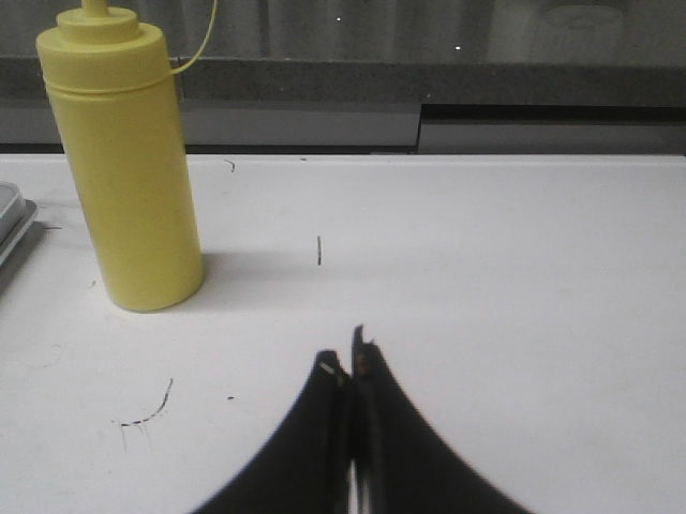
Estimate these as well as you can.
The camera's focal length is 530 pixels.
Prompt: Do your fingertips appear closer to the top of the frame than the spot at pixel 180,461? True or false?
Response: True

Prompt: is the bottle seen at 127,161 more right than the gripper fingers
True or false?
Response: False

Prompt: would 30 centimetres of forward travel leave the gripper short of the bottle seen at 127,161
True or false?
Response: False

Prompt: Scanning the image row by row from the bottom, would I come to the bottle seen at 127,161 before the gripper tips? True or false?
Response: False

